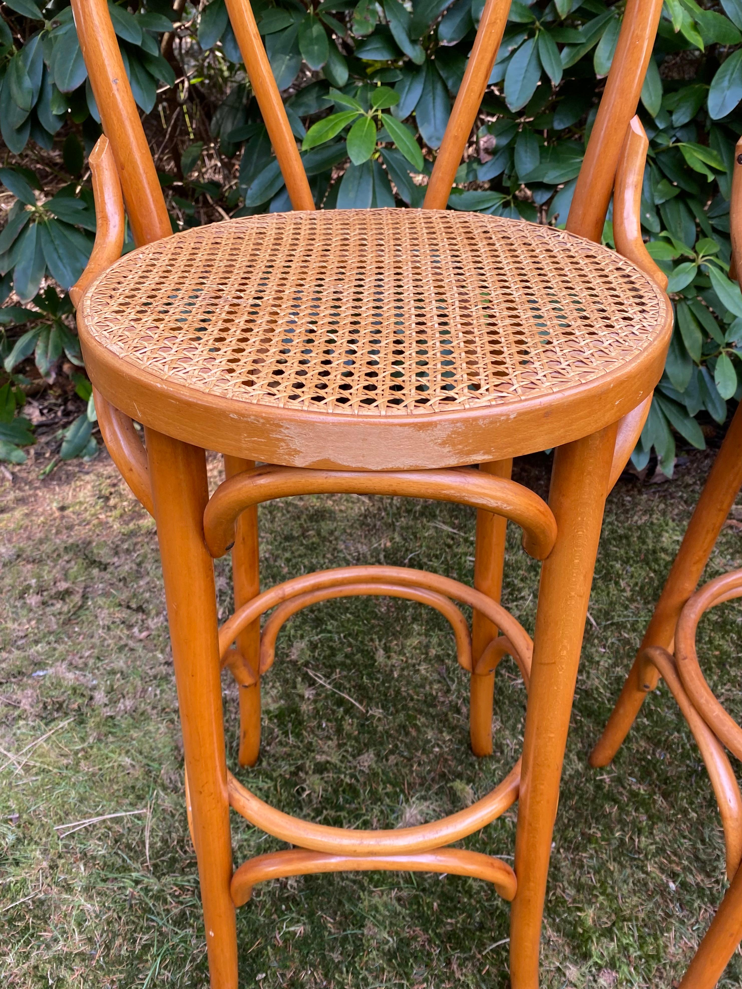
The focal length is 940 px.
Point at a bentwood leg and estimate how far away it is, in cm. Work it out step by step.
Position in the image: (251, 633)
Edge pixels: (239, 458), (251, 763)
Apparent size = √((251 − 239)² + (763 − 458)²) = 305 px
Actual size ≈ 35.2 cm
Depth = focal length × actual size ÷ apparent size = 940 × 35.2 ÷ 305 = 108.5 cm
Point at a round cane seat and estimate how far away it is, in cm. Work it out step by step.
Position in the image: (375, 337)
Edge pixels: (83, 337), (667, 337)
Apparent size = 667 − 83 = 584 px
Actual size ≈ 41.6 cm
Depth = focal length × actual size ÷ apparent size = 940 × 41.6 ÷ 584 = 67.0 cm
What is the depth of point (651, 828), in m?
1.121
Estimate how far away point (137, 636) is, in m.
1.418
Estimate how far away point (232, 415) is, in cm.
60.2
